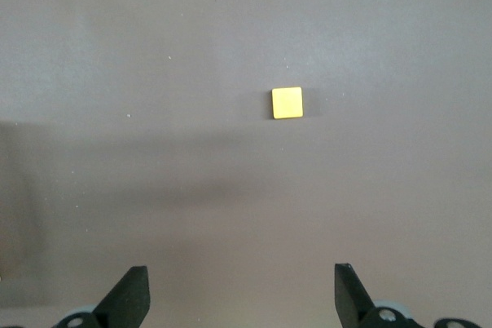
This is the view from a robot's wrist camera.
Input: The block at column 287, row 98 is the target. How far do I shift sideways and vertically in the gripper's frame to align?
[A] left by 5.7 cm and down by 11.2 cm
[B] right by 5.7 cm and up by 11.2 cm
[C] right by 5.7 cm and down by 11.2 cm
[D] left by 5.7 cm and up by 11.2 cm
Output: [B] right by 5.7 cm and up by 11.2 cm
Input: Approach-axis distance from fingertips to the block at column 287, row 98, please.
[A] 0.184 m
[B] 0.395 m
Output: [B] 0.395 m
